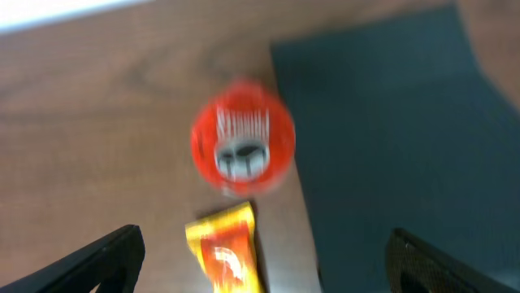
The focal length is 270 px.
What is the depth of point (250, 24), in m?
0.297
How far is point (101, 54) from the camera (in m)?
0.311
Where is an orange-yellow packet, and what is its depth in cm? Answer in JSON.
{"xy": [219, 235], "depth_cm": 24.5}
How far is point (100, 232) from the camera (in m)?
0.279
